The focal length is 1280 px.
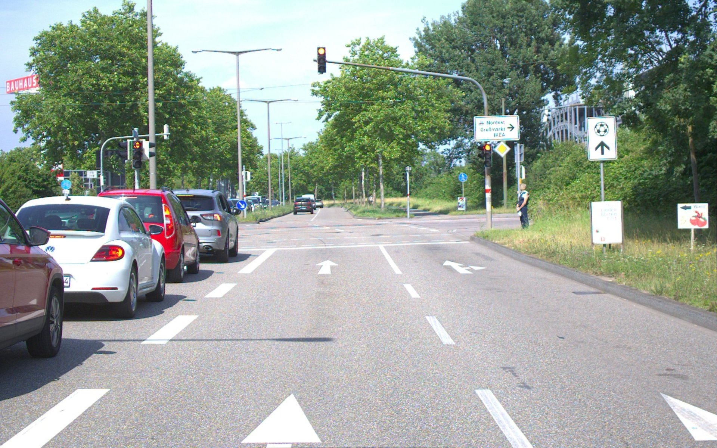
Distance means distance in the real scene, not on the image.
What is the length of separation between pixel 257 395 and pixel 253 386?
41cm

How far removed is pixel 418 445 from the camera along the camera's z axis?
7.82 meters

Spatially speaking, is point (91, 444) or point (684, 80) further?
point (684, 80)

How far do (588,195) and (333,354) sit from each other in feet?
104

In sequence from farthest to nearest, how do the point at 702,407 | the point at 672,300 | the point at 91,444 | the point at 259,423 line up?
1. the point at 672,300
2. the point at 702,407
3. the point at 259,423
4. the point at 91,444

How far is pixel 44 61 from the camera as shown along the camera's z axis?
7713 cm

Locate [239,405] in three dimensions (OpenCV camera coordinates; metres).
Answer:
(-0.85, 1.34, 9.33)

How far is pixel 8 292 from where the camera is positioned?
9.97m

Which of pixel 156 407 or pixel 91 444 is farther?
pixel 156 407

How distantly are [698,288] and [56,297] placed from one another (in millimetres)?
9331

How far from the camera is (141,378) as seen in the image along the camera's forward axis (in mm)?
10666

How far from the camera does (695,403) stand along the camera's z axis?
371 inches

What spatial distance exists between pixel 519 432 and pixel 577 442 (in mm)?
433

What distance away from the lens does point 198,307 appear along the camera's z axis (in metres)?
17.0

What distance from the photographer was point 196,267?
85.6 feet

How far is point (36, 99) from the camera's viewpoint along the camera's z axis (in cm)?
7803

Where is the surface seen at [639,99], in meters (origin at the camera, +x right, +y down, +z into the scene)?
(6.04, -2.54, 27.28)

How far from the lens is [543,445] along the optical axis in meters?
7.84

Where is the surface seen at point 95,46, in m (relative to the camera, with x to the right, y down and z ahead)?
(-15.82, -10.40, 77.55)

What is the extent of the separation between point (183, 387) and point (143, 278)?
19.3 ft

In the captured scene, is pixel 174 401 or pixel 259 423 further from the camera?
pixel 174 401

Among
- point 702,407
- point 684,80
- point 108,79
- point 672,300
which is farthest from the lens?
point 108,79

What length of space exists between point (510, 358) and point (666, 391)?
2187 mm
